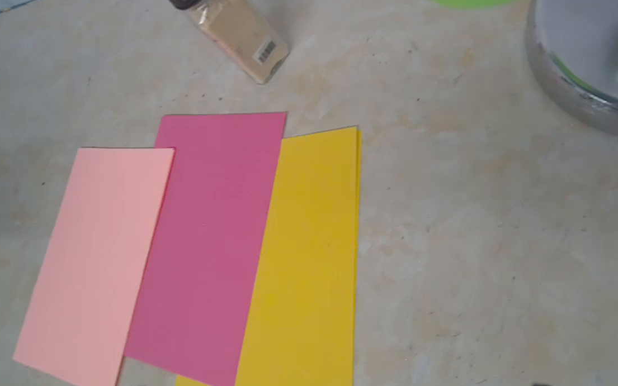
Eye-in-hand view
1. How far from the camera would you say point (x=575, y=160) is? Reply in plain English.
Depth: 8.5 inches.
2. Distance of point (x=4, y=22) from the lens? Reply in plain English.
Looks like 23.7 inches.
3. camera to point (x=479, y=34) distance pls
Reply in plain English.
It's roughly 10.3 inches from the lens.
